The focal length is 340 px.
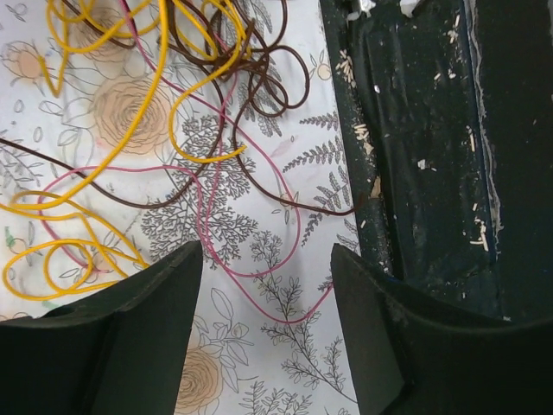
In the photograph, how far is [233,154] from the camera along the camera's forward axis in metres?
0.179

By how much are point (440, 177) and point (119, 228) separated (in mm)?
188

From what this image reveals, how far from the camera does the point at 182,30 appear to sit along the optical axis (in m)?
0.172

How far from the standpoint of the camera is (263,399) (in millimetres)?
198

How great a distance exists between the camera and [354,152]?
0.206 m

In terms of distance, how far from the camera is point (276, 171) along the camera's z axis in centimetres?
18.7

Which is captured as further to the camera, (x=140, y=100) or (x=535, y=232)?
(x=535, y=232)

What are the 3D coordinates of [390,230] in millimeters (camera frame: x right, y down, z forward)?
(74, 12, 209)

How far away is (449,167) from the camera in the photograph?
0.677ft

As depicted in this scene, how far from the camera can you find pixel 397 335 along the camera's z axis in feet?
0.239

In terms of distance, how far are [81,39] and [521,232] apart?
10.90 inches

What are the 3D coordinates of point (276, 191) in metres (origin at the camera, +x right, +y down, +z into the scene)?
(0.004, -0.011, 0.188)

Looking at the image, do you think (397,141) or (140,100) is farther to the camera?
(397,141)

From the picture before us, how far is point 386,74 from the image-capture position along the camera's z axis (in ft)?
0.643

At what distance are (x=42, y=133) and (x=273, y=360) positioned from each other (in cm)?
17.3

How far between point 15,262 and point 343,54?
209 mm

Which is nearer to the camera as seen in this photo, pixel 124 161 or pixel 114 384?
pixel 114 384
